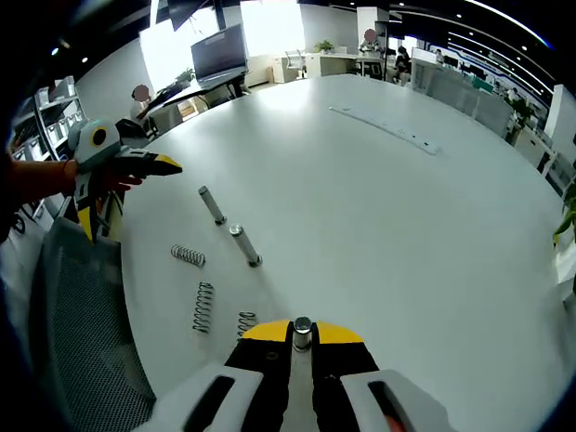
[request] From the camera, how far is the point at [295, 87] in inches? Number only.
[reply] 27.2
[request] Using depth, how far is the point at [220, 201] from the point at [239, 252] in inches? Number only.
[reply] 3.9
[request] Camera-to-point at [249, 77] range in inches? Number only.
[reply] 140.3
[request] Report the depth difference of the point at [210, 166] with respect to the point at [364, 180]. Measure in inches. Number only.
[reply] 3.3
[request] Next: the point at [220, 201] or the point at [239, 252], which is closer to the camera?
[reply] point at [239, 252]
[request] Distance of the point at [301, 302] from the lens in inches? Number only.
[reply] 6.8
